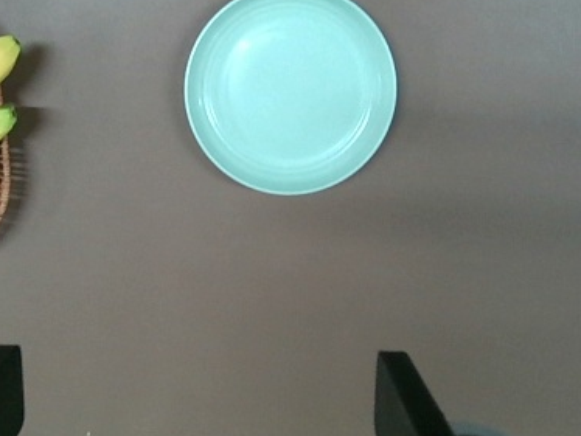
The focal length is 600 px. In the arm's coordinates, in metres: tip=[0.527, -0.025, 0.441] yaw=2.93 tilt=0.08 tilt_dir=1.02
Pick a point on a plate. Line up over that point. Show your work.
Plate: at (289, 76)
Where the gripper would land: (239, 146)
Gap right in the image ≈ 0.049 m
Gap up in the image ≈ 0.067 m
Image right, in the arm's axes = (cos(yaw), sin(yaw)) = (cos(2.93), sin(2.93)) = (-0.978, 0.210)
Image up, in the arm's axes = (-sin(yaw), cos(yaw)) = (-0.210, -0.978)
Move = gap right × image right + gap up × image up = 0.049 × (-0.978, 0.210) + 0.067 × (-0.210, -0.978) = (-0.062, -0.055) m
Target = tip + move = (0.527, -0.025) + (-0.062, -0.055) = (0.465, -0.080) m
Length of the move = √((-0.062)² + (-0.055)²) = 0.083 m
Lined up to begin with (within 0.02 m)? 0.083 ≥ 0.02, so no
